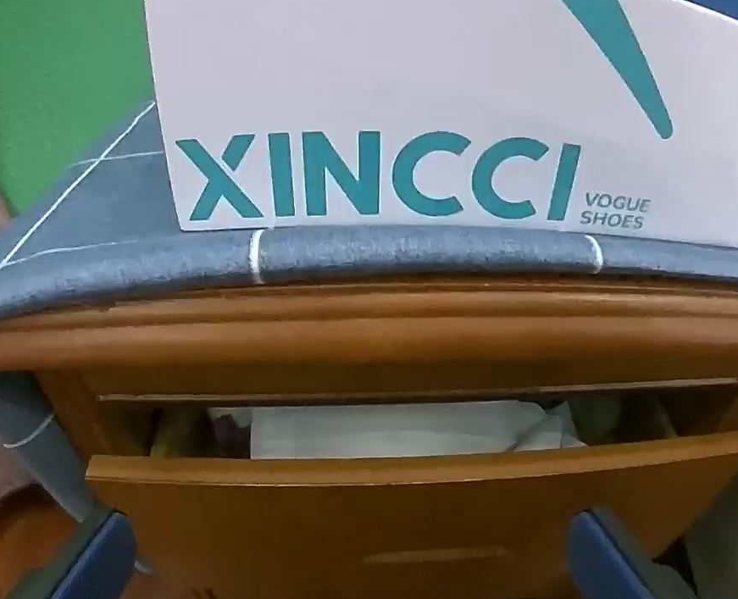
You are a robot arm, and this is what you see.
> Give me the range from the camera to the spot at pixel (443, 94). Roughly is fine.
I'd estimate 178 mm.
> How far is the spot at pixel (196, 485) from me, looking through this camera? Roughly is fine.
Roughly 227 mm.
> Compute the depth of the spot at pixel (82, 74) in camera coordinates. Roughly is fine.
About 541 mm.
